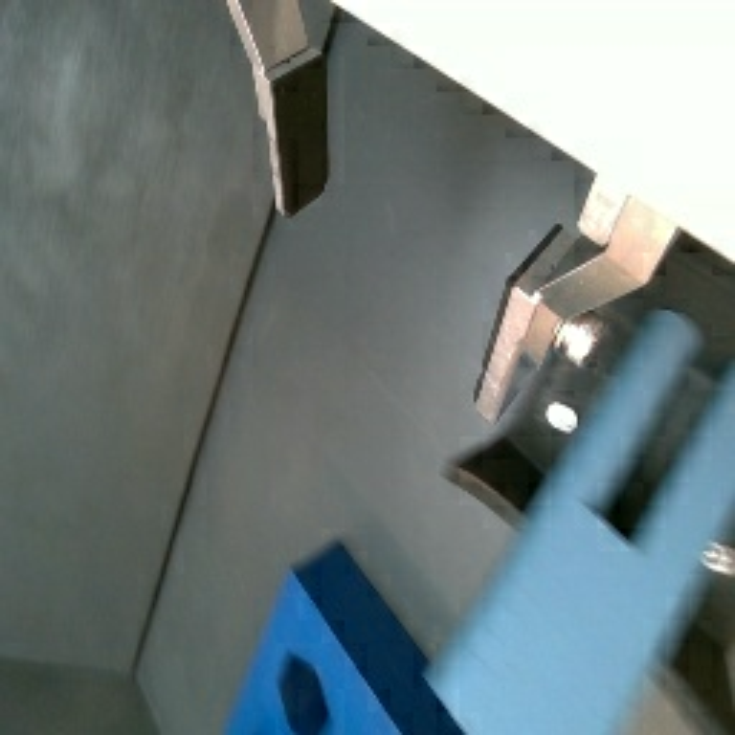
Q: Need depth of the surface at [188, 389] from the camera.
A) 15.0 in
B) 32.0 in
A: A
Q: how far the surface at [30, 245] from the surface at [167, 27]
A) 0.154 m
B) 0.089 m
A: A
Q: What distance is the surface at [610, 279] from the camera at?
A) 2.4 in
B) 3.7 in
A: B
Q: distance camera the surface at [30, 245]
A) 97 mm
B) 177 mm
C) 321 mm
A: C
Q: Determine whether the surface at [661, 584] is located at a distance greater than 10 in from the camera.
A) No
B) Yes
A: A
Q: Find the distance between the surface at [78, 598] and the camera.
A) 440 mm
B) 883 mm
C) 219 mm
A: A
